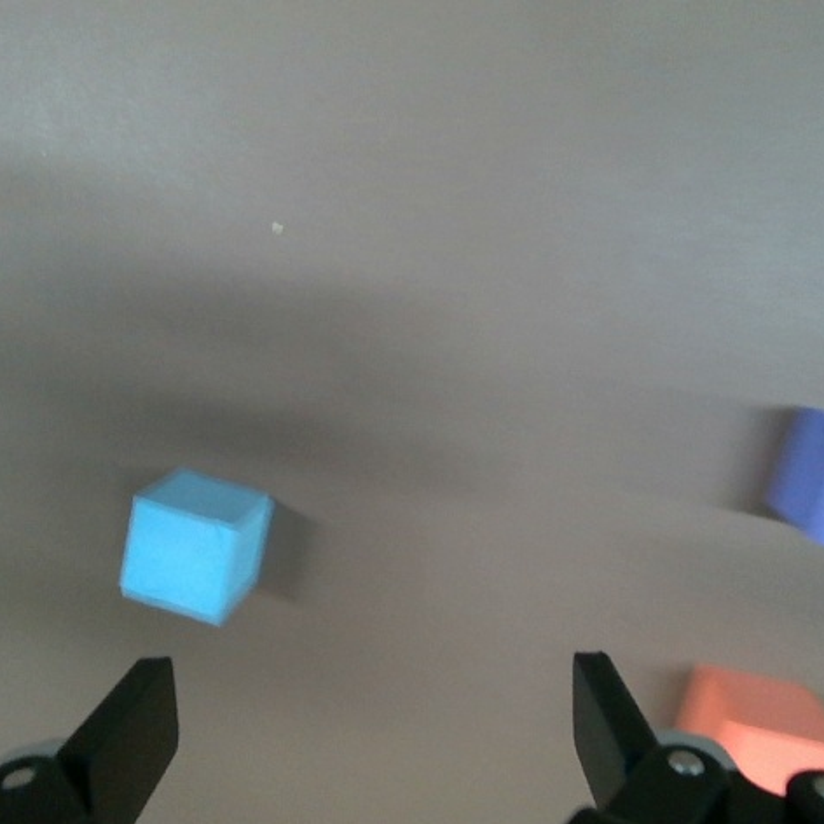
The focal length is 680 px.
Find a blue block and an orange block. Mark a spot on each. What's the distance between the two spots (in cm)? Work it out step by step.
Blue block: at (196, 524), depth ≈ 37.2 cm
Orange block: at (770, 723), depth ≈ 36.8 cm
Gap across the image ≈ 33.5 cm
Depth gap = 37.2 - 36.8 = 0.4 cm
Straight-line distance = √(gap across the image² + depth gap²) = √(33.5² + 0.4²) = 33.5 cm
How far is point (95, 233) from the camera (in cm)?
40.5
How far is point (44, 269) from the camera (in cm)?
41.4
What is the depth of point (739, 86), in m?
0.34
